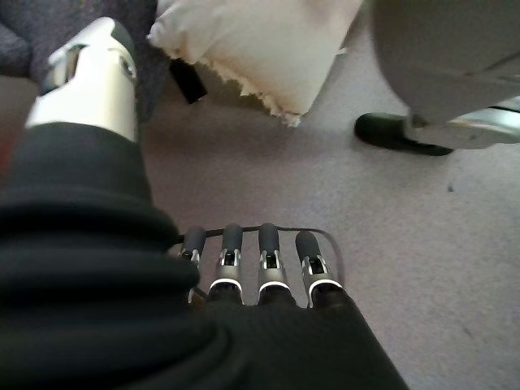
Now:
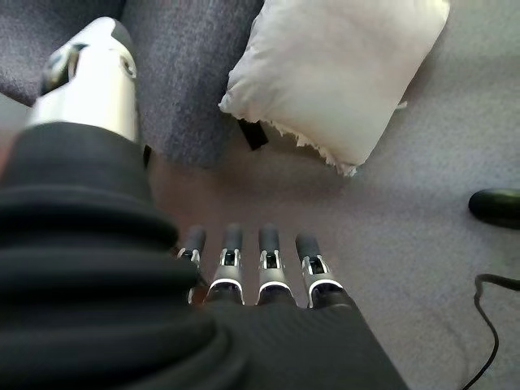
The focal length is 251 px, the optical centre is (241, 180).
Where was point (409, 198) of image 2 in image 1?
[348, 144]
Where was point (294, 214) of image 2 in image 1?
[241, 170]
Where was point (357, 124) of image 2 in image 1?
[303, 68]
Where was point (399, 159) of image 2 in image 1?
[338, 106]
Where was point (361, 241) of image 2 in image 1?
[305, 189]
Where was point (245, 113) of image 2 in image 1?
[182, 49]
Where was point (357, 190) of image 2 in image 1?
[301, 140]
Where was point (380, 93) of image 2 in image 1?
[325, 32]
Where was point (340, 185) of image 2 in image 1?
[284, 137]
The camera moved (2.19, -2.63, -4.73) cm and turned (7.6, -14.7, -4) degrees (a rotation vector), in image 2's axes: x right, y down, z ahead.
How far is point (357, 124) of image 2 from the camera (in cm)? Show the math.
Match in image 1: (303, 68)
Lens distortion: small
With the camera's turn undone = (303, 68) rotated by (-7.6, 14.7, 4) degrees = (380, 104)
Parallax in x = 380 - 357 = 23 px
Pixels from centre = 380 - 241 = 139 px
Depth = (focal length · move right - pixels from centre · move ahead) / parallax = (251 · 2.19 - 139 · (-4.73)) / 23 = (549.69 - (-657.47)) / 23 = 1207.16 / 23 = 52.5 cm
